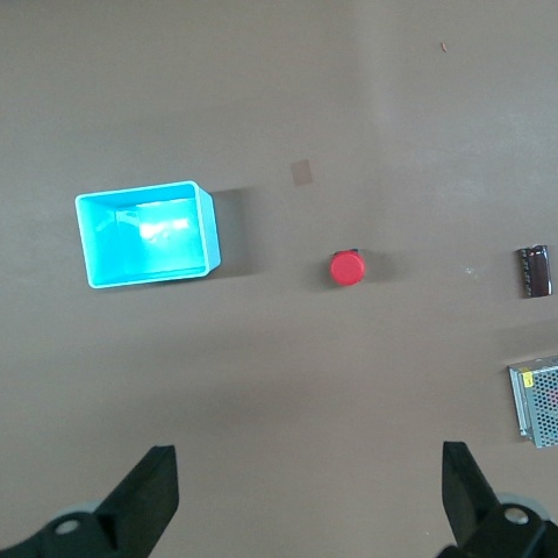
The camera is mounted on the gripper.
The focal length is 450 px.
Q1. Determine whether the red button at (349, 266) is within 23 centimeters of the end-effector fingertips.
a: Yes b: No
A1. b

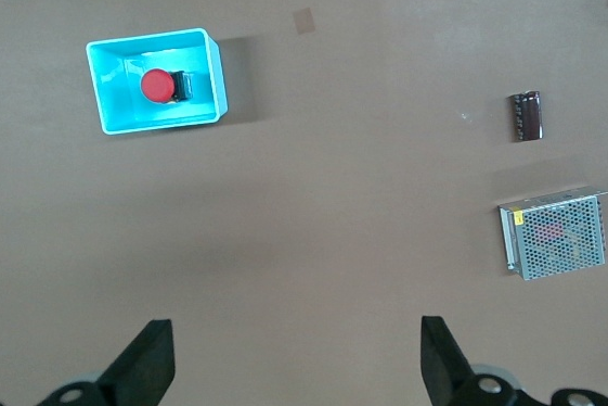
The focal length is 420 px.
Q2. Determine whether the red button at (157, 85) is within 100 centimeters of the end-effector fingertips.
a: Yes b: No
A2. a

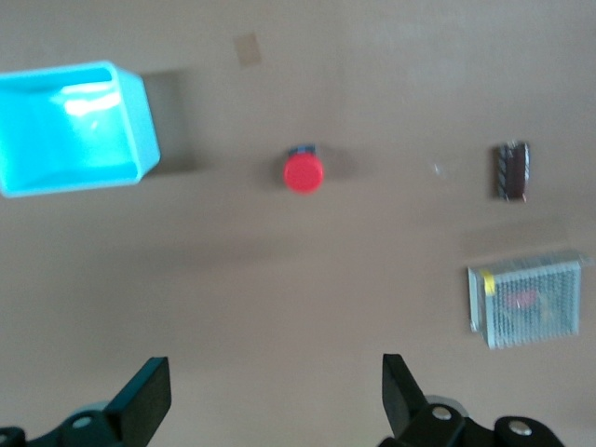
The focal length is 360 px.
Q3. Determine whether the cyan-blue plastic bin at (77, 130) is within 24 centimeters of the end-effector fingertips.
a: Yes b: No
A3. b

